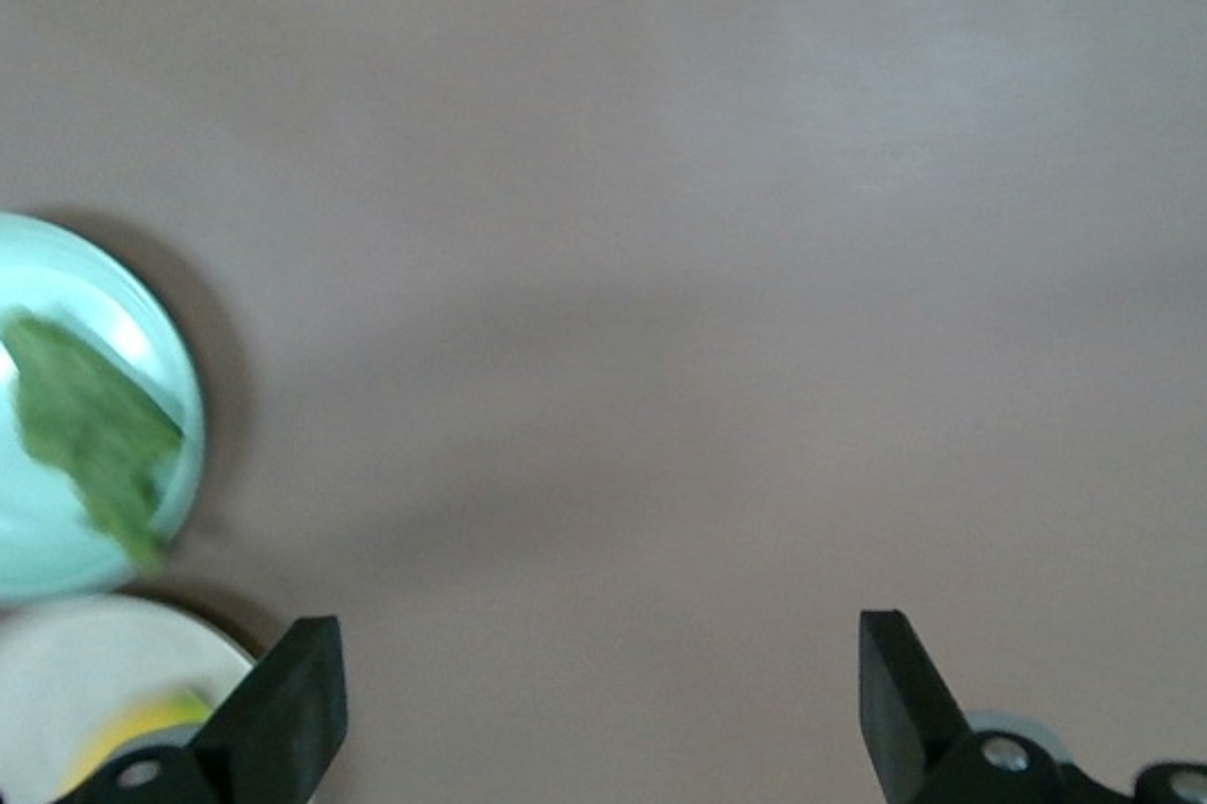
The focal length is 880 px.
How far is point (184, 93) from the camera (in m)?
0.458
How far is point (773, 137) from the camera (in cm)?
45.2
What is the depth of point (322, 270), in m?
0.467
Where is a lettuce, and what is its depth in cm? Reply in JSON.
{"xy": [91, 424], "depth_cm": 44.9}
